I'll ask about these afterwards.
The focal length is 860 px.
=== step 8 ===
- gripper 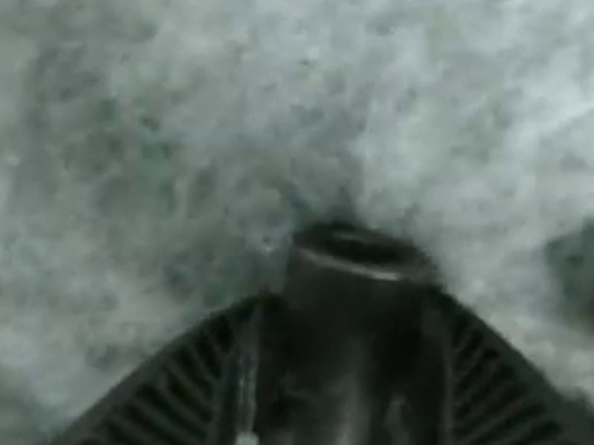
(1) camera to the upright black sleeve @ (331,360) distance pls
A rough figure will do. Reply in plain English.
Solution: The camera is 0.11 meters from the upright black sleeve @ (331,360).
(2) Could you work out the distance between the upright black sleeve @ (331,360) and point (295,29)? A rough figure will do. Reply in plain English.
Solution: approx 0.04 meters
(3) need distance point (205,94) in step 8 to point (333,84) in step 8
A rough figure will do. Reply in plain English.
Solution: Around 0.02 meters.
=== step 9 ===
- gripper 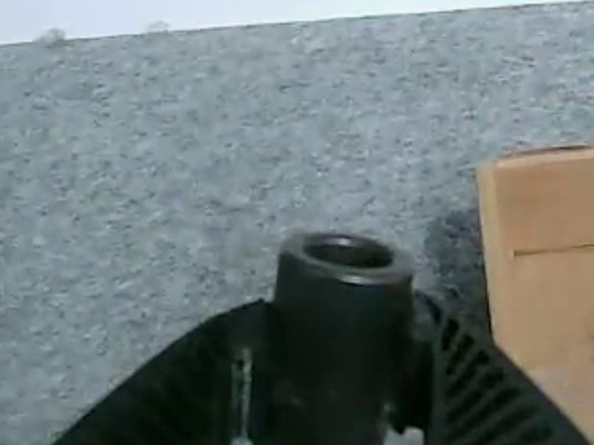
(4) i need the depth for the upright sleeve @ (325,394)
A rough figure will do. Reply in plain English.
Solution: I'd say 0.12 meters.
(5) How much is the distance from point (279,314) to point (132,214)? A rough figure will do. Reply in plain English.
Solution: Around 0.24 meters.
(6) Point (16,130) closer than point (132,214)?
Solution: No
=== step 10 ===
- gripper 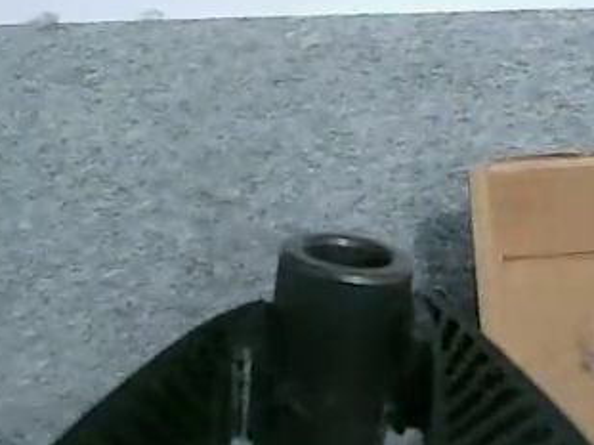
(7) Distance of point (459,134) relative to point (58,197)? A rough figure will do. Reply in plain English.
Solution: 0.17 meters
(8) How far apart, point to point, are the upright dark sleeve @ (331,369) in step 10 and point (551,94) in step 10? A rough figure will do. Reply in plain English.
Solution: 0.29 meters
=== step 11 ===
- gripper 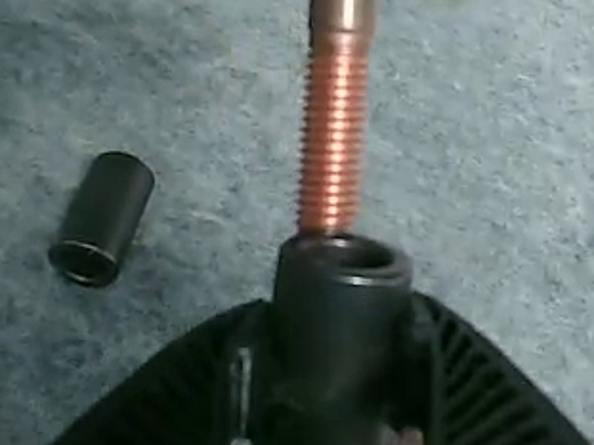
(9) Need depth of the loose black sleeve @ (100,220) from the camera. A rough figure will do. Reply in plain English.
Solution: Approximately 0.22 meters.
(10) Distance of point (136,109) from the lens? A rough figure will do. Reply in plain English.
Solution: Around 0.26 meters.
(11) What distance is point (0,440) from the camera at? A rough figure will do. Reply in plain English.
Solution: 0.19 meters.
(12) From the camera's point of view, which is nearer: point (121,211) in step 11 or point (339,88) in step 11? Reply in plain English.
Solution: Should be point (339,88) in step 11.
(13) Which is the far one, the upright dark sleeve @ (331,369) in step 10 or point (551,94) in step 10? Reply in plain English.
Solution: Point (551,94) in step 10, it's more distant.
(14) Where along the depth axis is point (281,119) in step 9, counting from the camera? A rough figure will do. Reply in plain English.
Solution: Roughly 0.39 meters from the viewpoint.
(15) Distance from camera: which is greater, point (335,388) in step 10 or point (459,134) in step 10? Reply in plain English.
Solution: Point (459,134) in step 10 is further.
